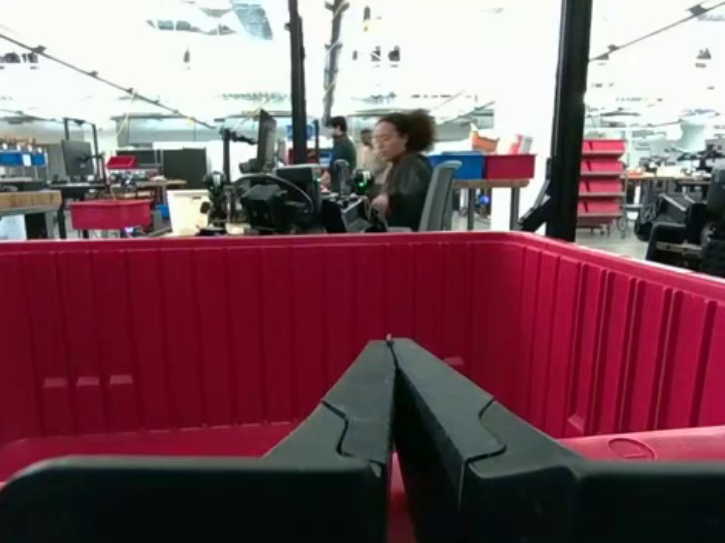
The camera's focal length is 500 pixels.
The spot at pixel (367,334) is at a depth of 362 mm.
Between the spot at pixel (174,223) and the spot at pixel (308,222), the lens is nearest to the spot at pixel (308,222).
The camera is separated from the spot at pixel (183,213) by 2444 mm.
Between the spot at pixel (508,471) and the spot at pixel (428,368), the lens is nearest to the spot at pixel (508,471).
As the crow flies, the spot at pixel (174,223) to the spot at pixel (183,213) is 74 mm.
The vector from the spot at pixel (308,222) to the spot at pixel (428,368) has a length of 606 mm.
Relative to the camera, the spot at pixel (502,420) sits at a depth of 67 mm.
